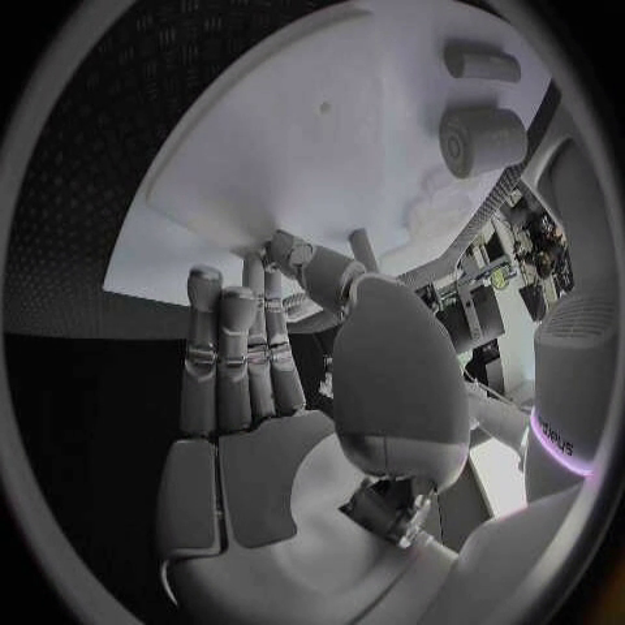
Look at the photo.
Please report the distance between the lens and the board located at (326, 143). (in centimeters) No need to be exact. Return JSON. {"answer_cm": 8}
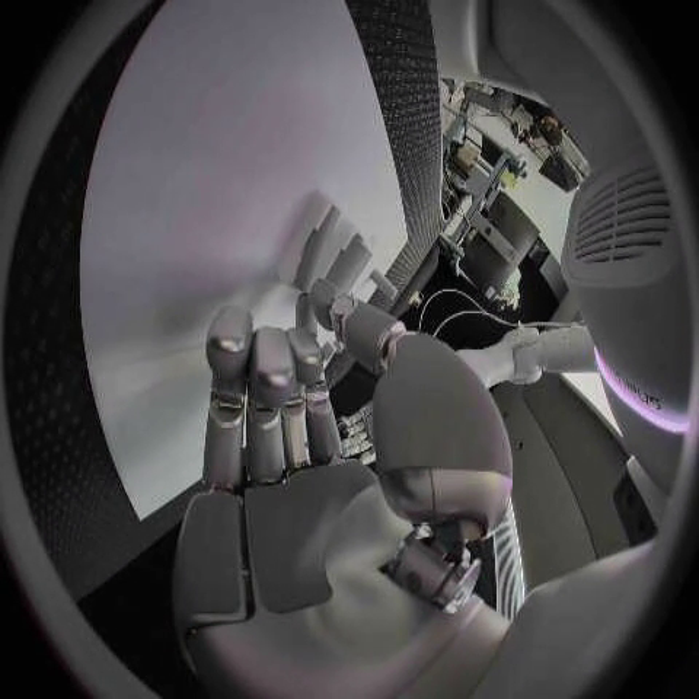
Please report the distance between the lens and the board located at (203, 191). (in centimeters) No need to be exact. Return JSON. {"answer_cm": 6}
